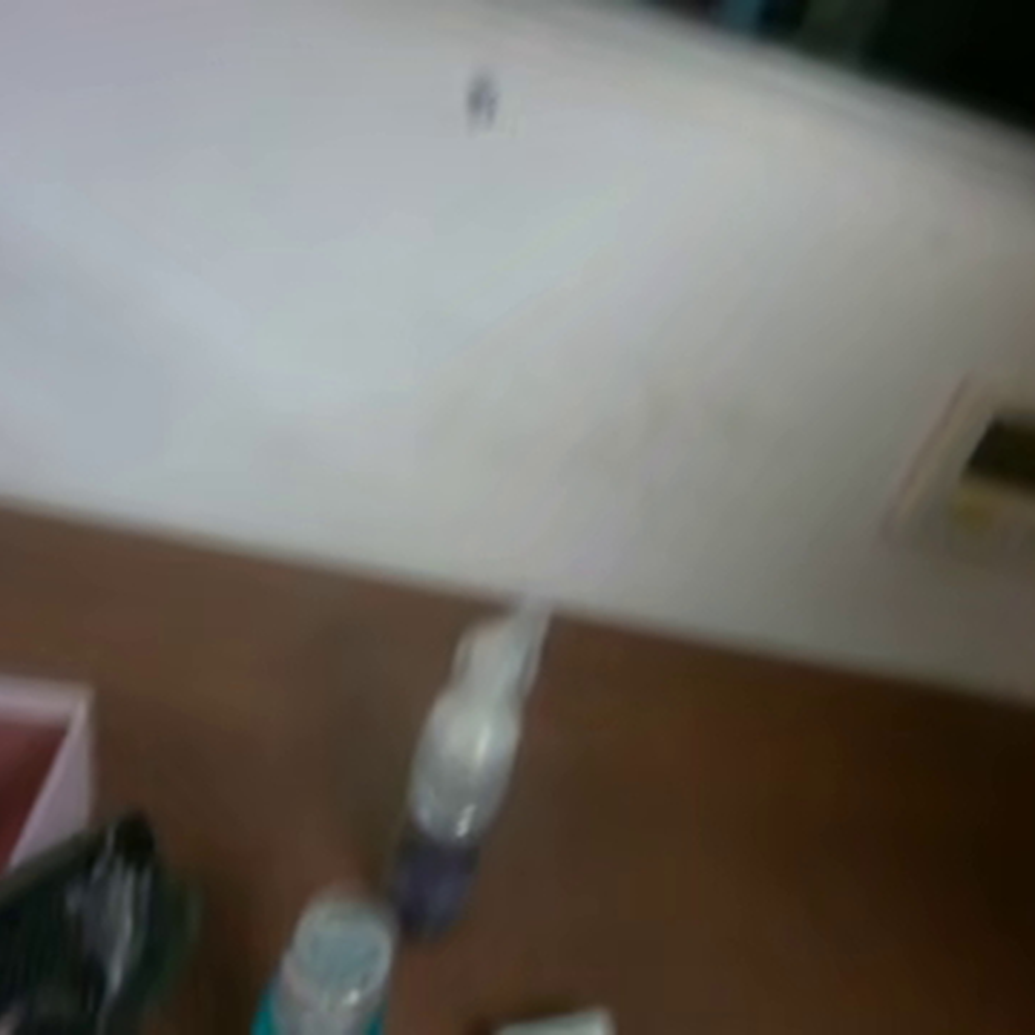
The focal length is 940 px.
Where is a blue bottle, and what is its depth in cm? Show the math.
Pixel: (334, 964)
Edges: (282, 959), (389, 980)
Size in pixels = √((389 - 282)² + (980 - 959)²) = 109 px
Actual size ≈ 3.1 cm
Distance = focal length × actual size / size in pixels = 940 × 3.1 / 109 = 26.7 cm
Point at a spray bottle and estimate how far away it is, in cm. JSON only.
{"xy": [467, 746], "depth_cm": 40.1}
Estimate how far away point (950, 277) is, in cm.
55.3
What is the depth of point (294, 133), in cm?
50.3
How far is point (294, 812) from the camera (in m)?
0.49
